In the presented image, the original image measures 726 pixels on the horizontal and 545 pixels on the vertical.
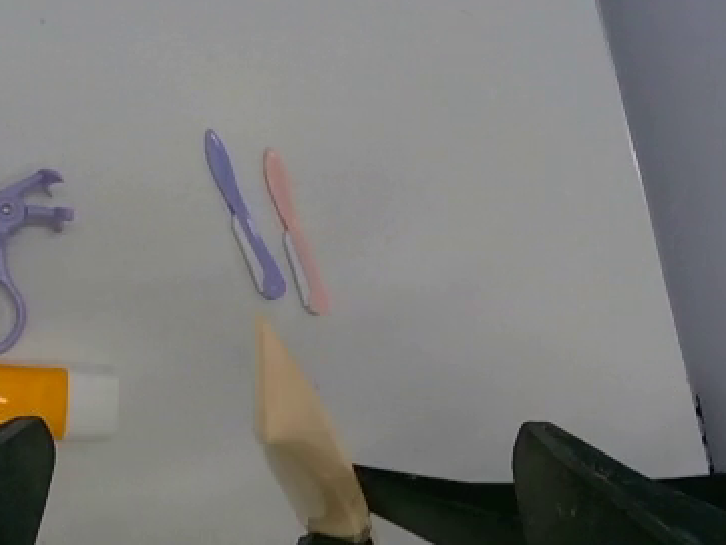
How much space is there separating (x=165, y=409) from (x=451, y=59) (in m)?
0.343

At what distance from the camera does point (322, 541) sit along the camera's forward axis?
209 mm

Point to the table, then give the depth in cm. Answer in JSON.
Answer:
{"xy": [282, 13], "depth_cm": 51.0}

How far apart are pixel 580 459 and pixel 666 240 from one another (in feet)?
2.366

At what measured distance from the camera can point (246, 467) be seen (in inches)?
17.24

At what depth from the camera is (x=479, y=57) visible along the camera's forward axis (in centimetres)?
62.3

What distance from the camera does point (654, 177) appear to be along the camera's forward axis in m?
0.787

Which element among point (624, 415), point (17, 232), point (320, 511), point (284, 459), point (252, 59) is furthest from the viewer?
point (624, 415)

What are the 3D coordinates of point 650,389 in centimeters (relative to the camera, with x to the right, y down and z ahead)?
(25.0, 10.3, 69.5)

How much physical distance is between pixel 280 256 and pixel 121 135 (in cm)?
11.5

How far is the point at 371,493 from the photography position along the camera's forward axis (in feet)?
0.717

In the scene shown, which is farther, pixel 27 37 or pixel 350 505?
pixel 27 37

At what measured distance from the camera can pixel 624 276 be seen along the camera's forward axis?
2.288 feet

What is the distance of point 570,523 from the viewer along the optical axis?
4.68 inches

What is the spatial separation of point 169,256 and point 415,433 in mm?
203

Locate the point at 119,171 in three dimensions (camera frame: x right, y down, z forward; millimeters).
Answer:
(-131, -54, 422)

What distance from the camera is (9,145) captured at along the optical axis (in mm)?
387

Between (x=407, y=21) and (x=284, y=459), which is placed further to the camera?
(x=407, y=21)
